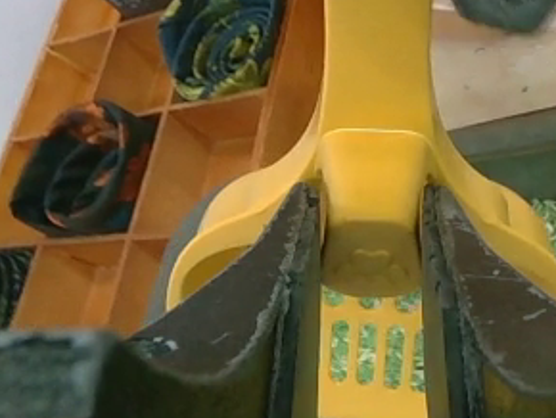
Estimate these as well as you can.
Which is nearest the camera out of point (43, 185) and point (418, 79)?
point (418, 79)

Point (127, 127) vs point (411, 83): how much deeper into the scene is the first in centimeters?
33.0 cm

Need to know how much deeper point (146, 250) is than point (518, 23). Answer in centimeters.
36.4 cm

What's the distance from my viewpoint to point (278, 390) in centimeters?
7.4 cm

